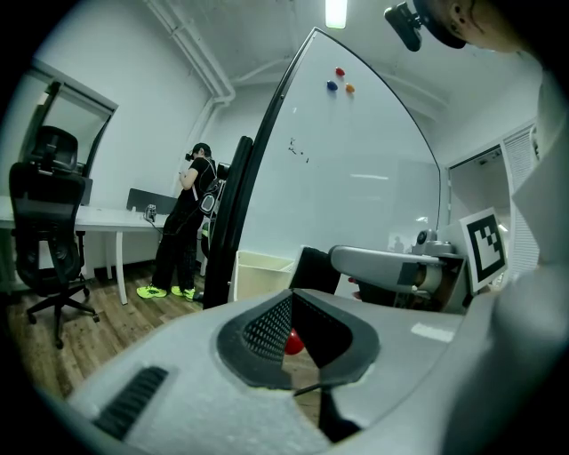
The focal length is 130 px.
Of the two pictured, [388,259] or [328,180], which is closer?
[388,259]

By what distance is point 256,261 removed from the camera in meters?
0.205

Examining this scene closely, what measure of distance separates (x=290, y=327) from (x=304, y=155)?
246 mm

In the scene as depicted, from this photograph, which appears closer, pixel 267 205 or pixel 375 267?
pixel 375 267

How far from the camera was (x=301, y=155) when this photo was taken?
21.9 centimetres

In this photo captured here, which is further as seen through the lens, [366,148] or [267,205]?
[366,148]

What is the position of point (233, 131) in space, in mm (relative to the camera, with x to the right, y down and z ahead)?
(-829, -1472, 1745)

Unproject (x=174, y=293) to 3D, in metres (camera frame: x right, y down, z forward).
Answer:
(-1.207, 0.732, 1.103)

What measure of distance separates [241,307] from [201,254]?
2223 mm

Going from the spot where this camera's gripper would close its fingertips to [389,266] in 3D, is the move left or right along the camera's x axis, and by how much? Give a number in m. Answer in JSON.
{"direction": "right", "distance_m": 0.078}

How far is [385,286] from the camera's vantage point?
93 millimetres

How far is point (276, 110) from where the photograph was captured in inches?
7.53

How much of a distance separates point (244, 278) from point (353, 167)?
0.297m

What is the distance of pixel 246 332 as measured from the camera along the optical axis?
55mm

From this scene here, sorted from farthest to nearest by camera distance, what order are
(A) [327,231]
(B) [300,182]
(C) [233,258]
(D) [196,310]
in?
(D) [196,310] > (A) [327,231] > (B) [300,182] > (C) [233,258]

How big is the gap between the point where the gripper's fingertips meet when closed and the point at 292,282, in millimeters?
44

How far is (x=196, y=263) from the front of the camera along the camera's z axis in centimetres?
182.0

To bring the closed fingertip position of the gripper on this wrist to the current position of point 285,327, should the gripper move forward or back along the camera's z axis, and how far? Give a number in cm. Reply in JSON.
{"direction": "back", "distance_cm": 2.4}

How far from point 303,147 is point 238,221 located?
6.71 inches

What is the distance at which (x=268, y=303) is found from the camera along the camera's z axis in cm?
8.2

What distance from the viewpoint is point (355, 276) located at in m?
0.109

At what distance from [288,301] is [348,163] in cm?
28.5

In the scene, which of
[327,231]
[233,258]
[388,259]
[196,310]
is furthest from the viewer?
[196,310]

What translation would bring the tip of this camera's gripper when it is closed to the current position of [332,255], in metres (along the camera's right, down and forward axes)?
(0.036, -0.024, 0.016)

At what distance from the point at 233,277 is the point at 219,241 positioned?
5.6 centimetres

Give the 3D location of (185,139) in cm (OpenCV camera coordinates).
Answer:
(-151.0, -128.1, 151.0)

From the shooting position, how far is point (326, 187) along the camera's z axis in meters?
0.243
